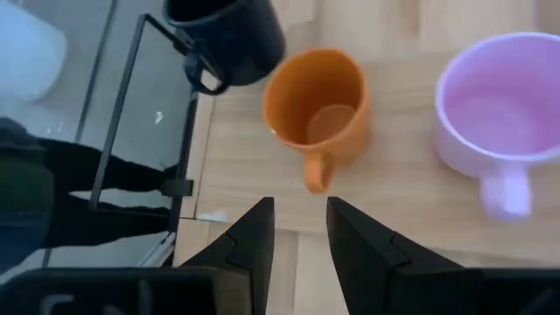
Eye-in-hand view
From the camera's view, to reach the orange mug @ 319,104, which way must the purple mug @ 499,104 travel horizontally? left
In this image, which way should the gripper move vertically to get farther from the purple mug @ 499,104? Answer up or down. down
fingertips past the orange mug @ 319,104 after moving the gripper 3.3 inches forward? Reply YES or NO. NO
